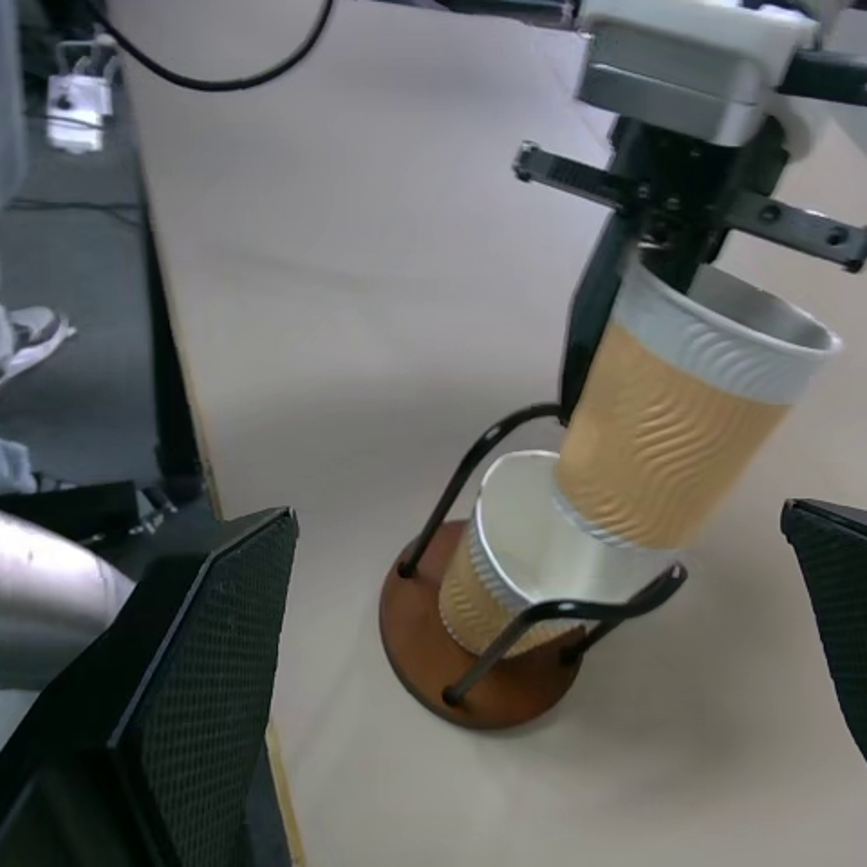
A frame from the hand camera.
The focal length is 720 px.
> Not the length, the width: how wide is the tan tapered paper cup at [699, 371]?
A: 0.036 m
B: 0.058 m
B
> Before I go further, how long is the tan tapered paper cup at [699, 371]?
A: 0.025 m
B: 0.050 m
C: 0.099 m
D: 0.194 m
C
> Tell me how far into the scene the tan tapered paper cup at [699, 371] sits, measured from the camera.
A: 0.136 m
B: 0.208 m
B
